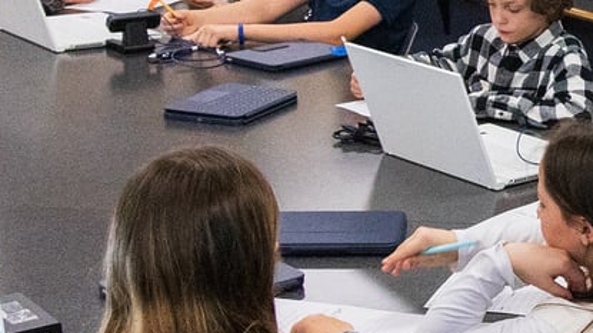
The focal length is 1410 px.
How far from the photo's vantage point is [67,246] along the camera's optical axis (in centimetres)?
218

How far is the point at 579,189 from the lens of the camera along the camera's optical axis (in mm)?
1745

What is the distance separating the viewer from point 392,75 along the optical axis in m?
2.45

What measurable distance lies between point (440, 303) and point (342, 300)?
0.75 ft

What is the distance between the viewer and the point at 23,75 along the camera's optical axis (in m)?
3.20

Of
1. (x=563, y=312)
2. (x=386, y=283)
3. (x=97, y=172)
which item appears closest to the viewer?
(x=563, y=312)

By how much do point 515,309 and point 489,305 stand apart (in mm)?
109

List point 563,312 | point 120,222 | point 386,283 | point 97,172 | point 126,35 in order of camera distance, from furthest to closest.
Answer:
point 126,35 > point 97,172 > point 386,283 > point 563,312 > point 120,222

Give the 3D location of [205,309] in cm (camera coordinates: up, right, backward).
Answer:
(-14, -9, -142)

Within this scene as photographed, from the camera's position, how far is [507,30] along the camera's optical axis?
9.33 feet

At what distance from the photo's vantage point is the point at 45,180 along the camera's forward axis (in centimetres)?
249

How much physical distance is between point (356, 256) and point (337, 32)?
1.40m

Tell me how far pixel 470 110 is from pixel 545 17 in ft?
1.94

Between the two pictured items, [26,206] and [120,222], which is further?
[26,206]

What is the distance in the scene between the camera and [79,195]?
7.94 feet

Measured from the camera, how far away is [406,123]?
2510mm

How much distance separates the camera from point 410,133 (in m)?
2.52

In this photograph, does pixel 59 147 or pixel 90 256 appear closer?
pixel 90 256

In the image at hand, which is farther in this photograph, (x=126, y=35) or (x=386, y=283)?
(x=126, y=35)

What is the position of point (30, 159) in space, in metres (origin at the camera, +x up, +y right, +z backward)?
(0.01, -0.49, -2.60)

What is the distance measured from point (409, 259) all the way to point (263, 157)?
2.08 ft

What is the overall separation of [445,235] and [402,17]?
1628 millimetres

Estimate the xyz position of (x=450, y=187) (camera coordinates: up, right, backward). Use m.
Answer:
(-0.04, 0.27, -2.44)
